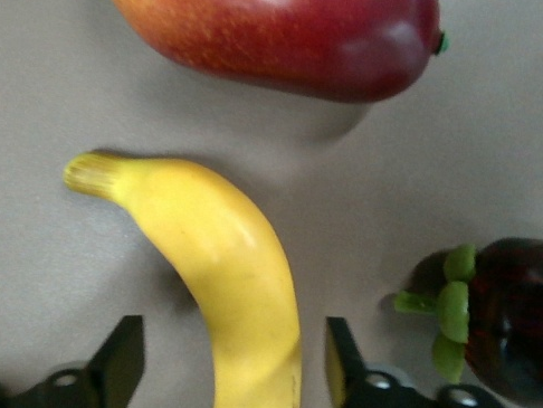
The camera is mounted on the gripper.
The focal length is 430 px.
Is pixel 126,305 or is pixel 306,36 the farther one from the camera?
pixel 126,305
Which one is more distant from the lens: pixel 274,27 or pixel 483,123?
pixel 483,123
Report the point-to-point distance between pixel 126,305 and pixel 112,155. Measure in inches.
2.6
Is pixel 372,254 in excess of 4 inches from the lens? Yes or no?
yes
